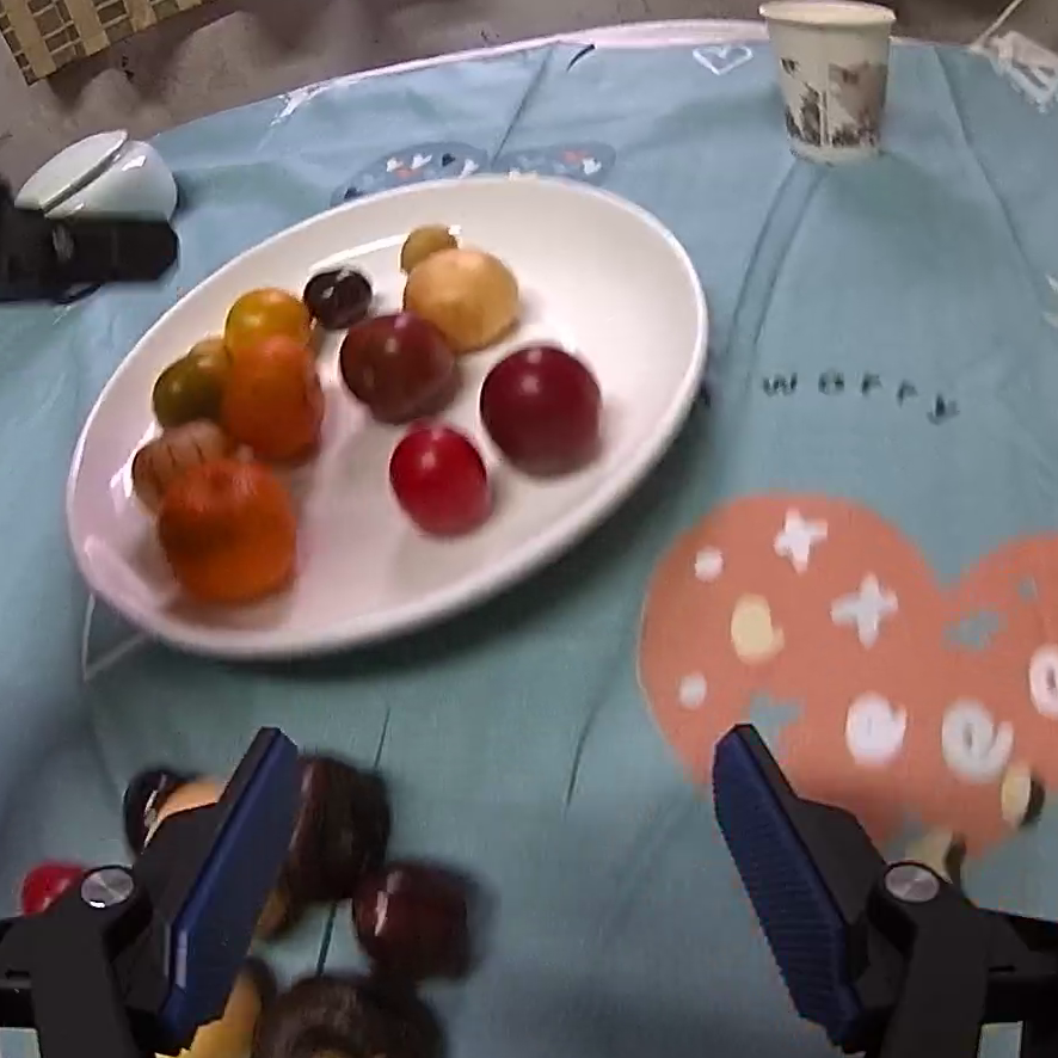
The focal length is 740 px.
Which side of the dark wrinkled fruit located at (x=344, y=1051) is the midpoint between the paper cup and the dark wrinkled fruit located at (x=344, y=1051), right or left?
a: left
b: right
b
If the dark wrinkled fruit located at (x=344, y=1051) slid into the paper cup, which way would the paper cup get knocked from the camera's view, right or left?
a: right
b: left
a
Suppose a haze effect is added that grows stronger toward the bottom of the picture; which of the dark wrinkled fruit located at (x=344, y=1051) or the paper cup looks hazier?
a: the paper cup
b: the dark wrinkled fruit
b
If the two objects were slid sideways until they lined up along the camera's line of sight, which would block the other from view, the dark wrinkled fruit located at (x=344, y=1051) or the paper cup?
a: the paper cup
b: the dark wrinkled fruit
b
Which has less clearance from the photo's top edge, the dark wrinkled fruit located at (x=344, y=1051) or the red tomato located at (x=437, y=474)?
a: the dark wrinkled fruit
b: the red tomato
b
To drag a selection box from the center of the paper cup to the center of the red tomato located at (x=437, y=474) in top-origin pixel coordinates, would the y displacement be negative or positive?
a: negative
b: positive
b
